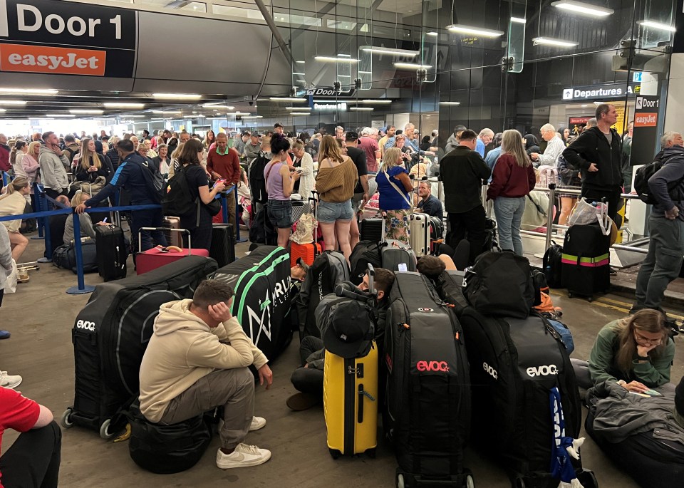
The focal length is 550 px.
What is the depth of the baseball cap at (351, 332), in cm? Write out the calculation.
Opposite edges: (348, 299), (348, 358)
Real span ≈ 30.4 cm
Span in pixels = 358 − 299 = 59 px
Depth = focal length × real span / span in pixels = 550 × 30.4 / 59 = 283.4 cm
